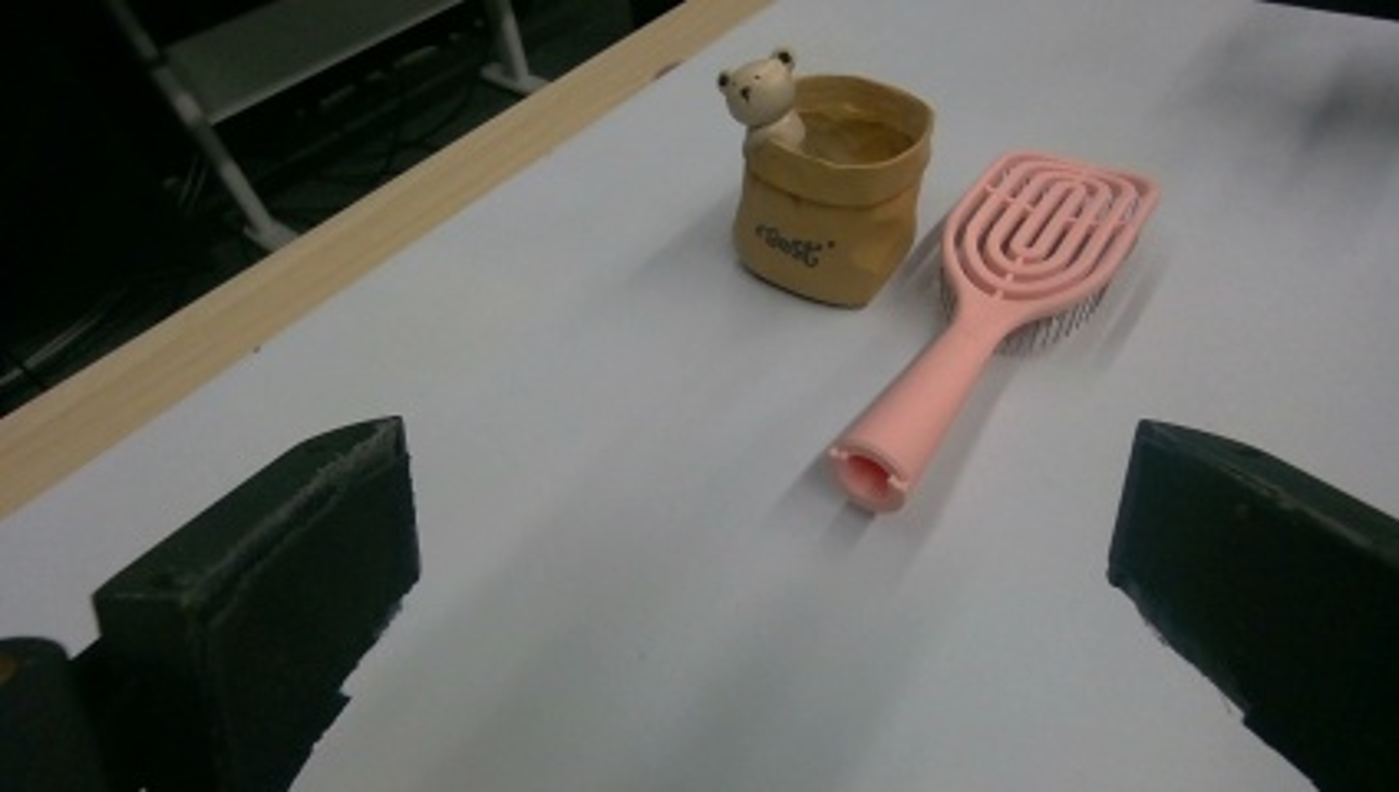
| the small tan bag at (829,206) aperture needed (inches) | 2.8 |
| the brush handle at (885,447) width across (inches) | 1.0 |
| the brush handle at (885,447)/the small tan bag at (829,206) farther from lens | small tan bag |
| point-to-point distance the brush handle at (885,447)–the pink hairbrush at (1050,212) (inches) | 6.3 |
